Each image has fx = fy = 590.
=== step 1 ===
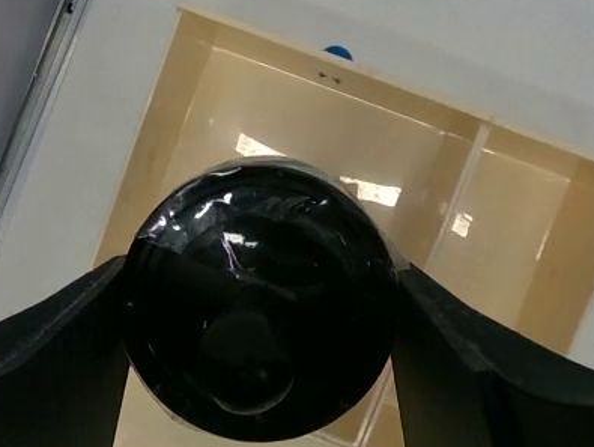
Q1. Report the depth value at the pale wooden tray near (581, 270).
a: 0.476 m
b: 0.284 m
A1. b: 0.284 m

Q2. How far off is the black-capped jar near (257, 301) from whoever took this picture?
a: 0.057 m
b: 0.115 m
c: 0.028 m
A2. b: 0.115 m

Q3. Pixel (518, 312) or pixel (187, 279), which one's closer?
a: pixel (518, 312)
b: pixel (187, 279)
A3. b: pixel (187, 279)

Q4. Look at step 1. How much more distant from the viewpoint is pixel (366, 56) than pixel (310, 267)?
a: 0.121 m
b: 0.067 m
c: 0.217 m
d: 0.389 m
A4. c: 0.217 m

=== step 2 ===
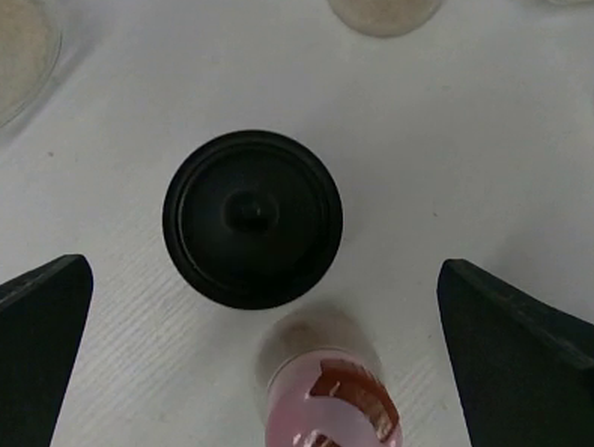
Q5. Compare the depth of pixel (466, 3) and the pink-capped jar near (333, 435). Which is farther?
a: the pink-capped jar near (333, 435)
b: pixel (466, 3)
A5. b: pixel (466, 3)

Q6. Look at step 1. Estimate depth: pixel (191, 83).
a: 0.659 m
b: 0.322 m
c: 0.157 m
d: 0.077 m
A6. b: 0.322 m

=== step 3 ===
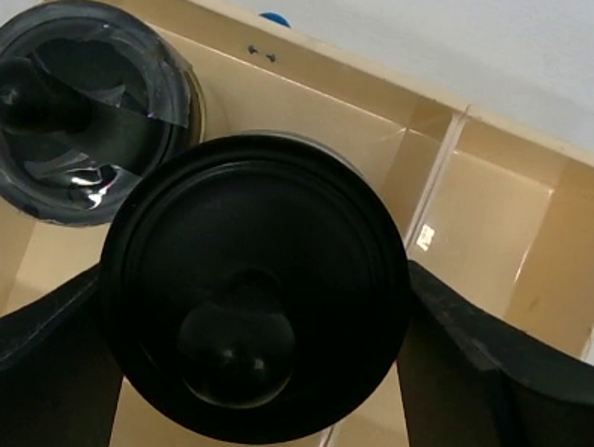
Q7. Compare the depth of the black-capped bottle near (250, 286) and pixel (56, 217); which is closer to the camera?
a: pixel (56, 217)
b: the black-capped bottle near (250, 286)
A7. b: the black-capped bottle near (250, 286)

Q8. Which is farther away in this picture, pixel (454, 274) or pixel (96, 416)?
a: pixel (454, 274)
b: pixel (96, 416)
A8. a: pixel (454, 274)

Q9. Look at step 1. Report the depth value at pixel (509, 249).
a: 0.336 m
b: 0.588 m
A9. a: 0.336 m

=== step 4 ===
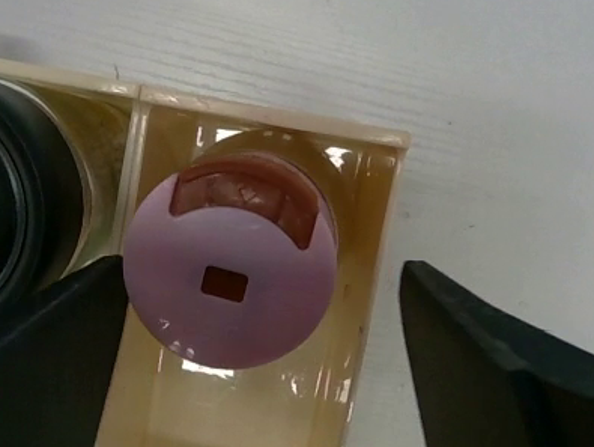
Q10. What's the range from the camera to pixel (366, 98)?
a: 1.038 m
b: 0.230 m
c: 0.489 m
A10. b: 0.230 m

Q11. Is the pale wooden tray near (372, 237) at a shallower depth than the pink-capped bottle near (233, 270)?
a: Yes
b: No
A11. b: No

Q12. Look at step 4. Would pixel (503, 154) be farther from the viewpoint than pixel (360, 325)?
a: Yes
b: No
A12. a: Yes

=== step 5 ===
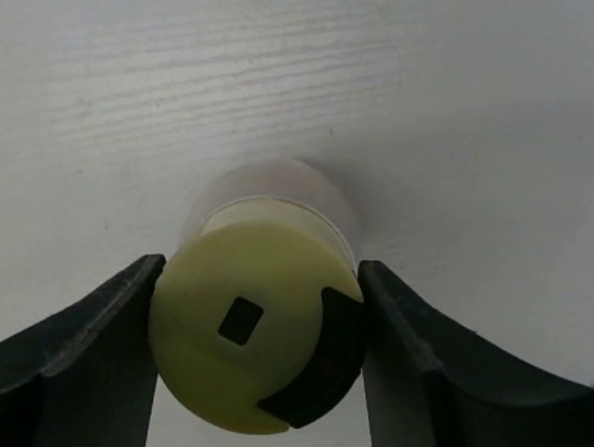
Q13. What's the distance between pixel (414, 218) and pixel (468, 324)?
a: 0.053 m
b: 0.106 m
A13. a: 0.053 m

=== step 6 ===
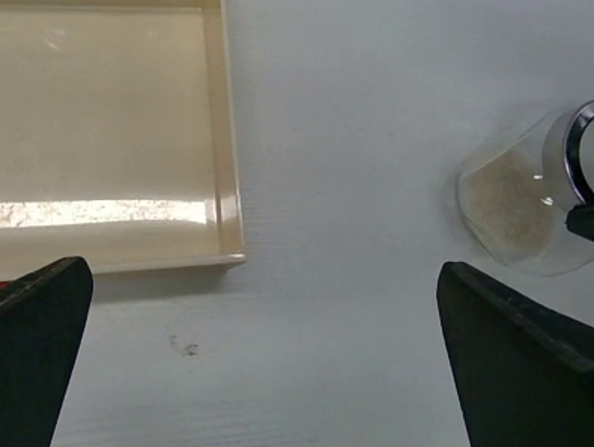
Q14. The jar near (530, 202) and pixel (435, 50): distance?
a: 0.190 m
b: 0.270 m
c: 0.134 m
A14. c: 0.134 m

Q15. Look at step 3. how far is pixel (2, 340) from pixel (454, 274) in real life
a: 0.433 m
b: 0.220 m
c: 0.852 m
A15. b: 0.220 m

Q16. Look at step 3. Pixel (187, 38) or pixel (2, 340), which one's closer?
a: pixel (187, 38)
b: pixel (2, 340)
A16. b: pixel (2, 340)

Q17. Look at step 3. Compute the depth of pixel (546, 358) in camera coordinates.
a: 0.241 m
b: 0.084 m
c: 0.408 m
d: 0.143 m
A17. b: 0.084 m

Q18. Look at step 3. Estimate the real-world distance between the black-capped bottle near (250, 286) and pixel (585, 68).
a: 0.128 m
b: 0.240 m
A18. b: 0.240 m

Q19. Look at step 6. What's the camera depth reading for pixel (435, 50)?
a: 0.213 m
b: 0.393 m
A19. b: 0.393 m

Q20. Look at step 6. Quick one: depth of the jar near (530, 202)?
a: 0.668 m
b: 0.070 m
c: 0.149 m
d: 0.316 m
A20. d: 0.316 m

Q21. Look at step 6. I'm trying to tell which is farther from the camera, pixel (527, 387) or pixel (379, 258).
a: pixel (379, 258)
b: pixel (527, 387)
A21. a: pixel (379, 258)

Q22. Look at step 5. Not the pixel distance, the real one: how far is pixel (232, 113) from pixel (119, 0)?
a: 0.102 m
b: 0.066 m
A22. b: 0.066 m

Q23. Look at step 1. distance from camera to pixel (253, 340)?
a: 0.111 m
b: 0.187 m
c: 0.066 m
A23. a: 0.111 m

